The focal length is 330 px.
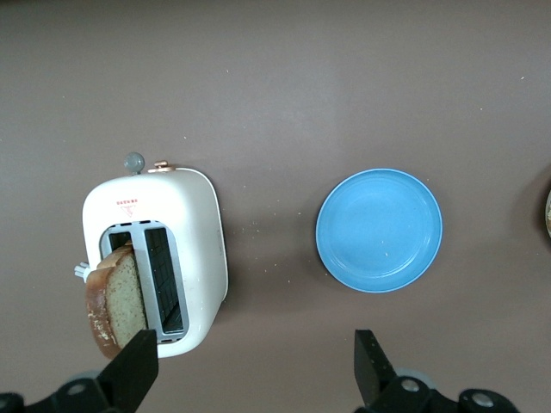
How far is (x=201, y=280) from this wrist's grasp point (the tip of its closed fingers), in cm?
24.2

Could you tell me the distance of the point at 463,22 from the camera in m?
0.50

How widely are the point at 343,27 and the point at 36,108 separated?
48.8cm

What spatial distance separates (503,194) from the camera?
21.13 inches

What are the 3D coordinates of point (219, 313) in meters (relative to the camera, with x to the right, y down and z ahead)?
(-0.099, 0.176, 0.566)

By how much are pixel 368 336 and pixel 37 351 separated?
66.2 cm

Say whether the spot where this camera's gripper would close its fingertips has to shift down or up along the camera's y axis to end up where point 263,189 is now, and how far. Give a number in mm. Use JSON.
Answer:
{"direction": "up", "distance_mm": 95}

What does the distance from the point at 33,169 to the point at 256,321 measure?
438mm

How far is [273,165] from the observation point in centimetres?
52.8

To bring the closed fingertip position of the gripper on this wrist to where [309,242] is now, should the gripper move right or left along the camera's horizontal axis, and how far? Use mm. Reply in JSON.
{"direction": "right", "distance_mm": 61}

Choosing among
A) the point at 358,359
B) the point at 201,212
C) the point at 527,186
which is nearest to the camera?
the point at 358,359

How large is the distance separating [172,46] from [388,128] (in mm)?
354

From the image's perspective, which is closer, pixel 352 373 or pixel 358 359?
pixel 358 359

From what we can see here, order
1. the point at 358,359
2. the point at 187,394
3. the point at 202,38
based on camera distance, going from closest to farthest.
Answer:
the point at 358,359 < the point at 202,38 < the point at 187,394

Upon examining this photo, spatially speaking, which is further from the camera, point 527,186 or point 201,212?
point 527,186

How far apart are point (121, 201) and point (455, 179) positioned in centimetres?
48.9

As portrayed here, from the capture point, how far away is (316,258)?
0.55 m

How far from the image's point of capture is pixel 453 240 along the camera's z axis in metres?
0.55

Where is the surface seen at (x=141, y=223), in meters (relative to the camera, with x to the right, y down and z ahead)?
(-0.155, 0.015, 0.378)

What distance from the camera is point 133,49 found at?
500mm

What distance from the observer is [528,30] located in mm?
499

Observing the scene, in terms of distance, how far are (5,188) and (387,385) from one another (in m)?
0.64

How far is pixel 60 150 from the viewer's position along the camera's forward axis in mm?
522

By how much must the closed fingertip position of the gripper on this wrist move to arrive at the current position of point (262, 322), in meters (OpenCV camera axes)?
(-0.017, 0.129, 0.404)

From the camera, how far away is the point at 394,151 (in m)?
0.53

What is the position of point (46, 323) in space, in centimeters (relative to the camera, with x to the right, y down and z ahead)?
(-39.9, 19.6, 56.8)

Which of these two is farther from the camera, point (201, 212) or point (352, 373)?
point (352, 373)
